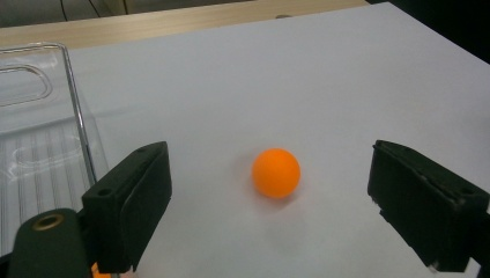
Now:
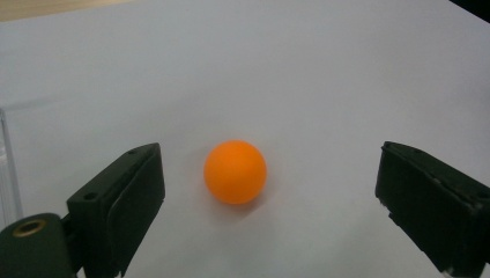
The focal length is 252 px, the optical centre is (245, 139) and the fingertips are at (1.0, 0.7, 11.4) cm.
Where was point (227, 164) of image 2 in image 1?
[271, 166]
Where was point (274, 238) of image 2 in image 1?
[304, 227]
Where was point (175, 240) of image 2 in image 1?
[227, 224]
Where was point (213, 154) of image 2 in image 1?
[258, 159]
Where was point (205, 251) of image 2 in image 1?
[250, 234]
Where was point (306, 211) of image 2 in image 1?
[329, 207]
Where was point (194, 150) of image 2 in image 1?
[240, 155]
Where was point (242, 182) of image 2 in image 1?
[282, 180]
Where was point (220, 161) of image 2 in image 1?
[263, 164]
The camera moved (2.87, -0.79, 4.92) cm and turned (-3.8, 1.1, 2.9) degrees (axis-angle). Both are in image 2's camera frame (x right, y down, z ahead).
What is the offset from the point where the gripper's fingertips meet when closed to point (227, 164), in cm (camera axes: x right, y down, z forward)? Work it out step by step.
Match in image 1: (271, 166)
Lens distortion: small
With the camera's turn undone = (271, 166) rotated by (3.8, -1.1, -2.9) degrees = (267, 148)
Parallax in x = 267 - 227 = 40 px
Pixels from centre = 267 - 245 = 22 px
Depth = (focal length * move right - pixels from centre * move ahead) / parallax = (252 * 2.87 - 22 * 4.92) / 40 = (723.24 - 108.24) / 40 = 615 / 40 = 15.4 cm
Right of the camera = (x - centre x) * depth / focal length = (227 - 245) * 15.4 / 252 = -1.1 cm
Down from the camera = (y - centre y) * depth / focal length = (164 - 139) * 15.4 / 252 = 1.5 cm
From the fingertips = (right, down, depth) - fingertips = (-1.1, 1.5, 15.4) - (1.0, 0.7, 11.4) = (-2.1, 0.8, 4.0) cm
Between the fingers? no
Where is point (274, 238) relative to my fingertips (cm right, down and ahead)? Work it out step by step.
Match in image 1: (304, 227)
Lens distortion: small
With the camera's turn undone = (304, 227) rotated by (3.8, -1.1, -2.9) degrees = (302, 205)
Parallax in y = 205 - 238 = -33 px
Pixels from centre = 205 - 139 = 66 px
Depth = (focal length * move down - pixels from centre * move ahead) / parallax = (252 * (-0.79) - 66 * 4.92) / (-33) = (-199.08 - 324.72) / (-33) = -523.8 / (-33) = 15.9 cm
Right of the camera = (x - centre x) * depth / focal length = (274 - 245) * 15.9 / 252 = 1.8 cm
Down from the camera = (y - centre y) * depth / focal length = (238 - 139) * 15.9 / 252 = 6.2 cm
From the fingertips = (right, down, depth) - fingertips = (1.8, 6.2, 15.9) - (1.0, 0.7, 11.4) = (0.8, 5.5, 4.5) cm
Between the fingers? no
